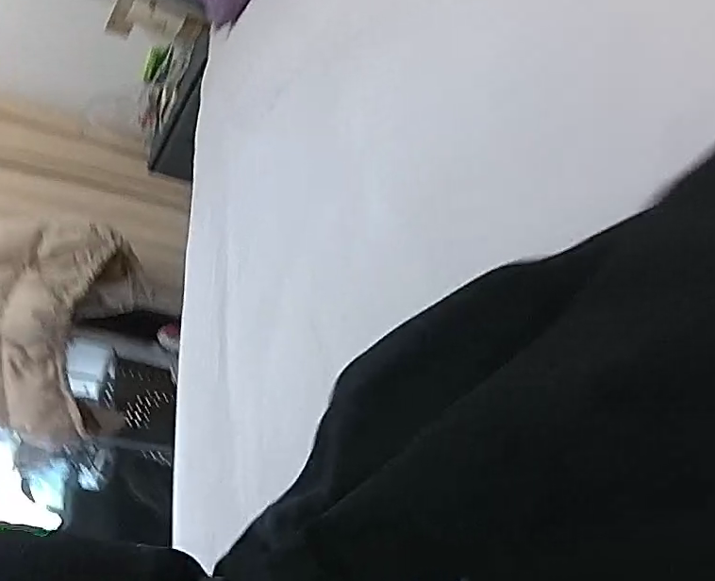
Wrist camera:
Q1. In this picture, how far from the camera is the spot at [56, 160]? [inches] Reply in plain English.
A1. Relative to the camera, the spot at [56, 160] sits at a depth of 65.9 inches.

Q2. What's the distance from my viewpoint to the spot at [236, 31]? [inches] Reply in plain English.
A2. The image puts the spot at [236, 31] at a depth of 38.2 inches.

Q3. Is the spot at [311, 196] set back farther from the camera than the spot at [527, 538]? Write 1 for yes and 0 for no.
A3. 1

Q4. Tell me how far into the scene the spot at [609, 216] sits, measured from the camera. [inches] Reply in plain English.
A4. From the lens, the spot at [609, 216] is about 6.9 inches away.

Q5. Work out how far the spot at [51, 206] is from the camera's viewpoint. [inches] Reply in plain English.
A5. The depth of the spot at [51, 206] is 61.1 inches.

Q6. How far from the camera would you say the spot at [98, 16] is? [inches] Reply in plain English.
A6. In this image, the depth of the spot at [98, 16] is roughly 67.7 inches.

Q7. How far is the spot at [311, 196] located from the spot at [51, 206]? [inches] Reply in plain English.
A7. The spot at [51, 206] lies at a distance from the spot at [311, 196] of about 57.4 inches.

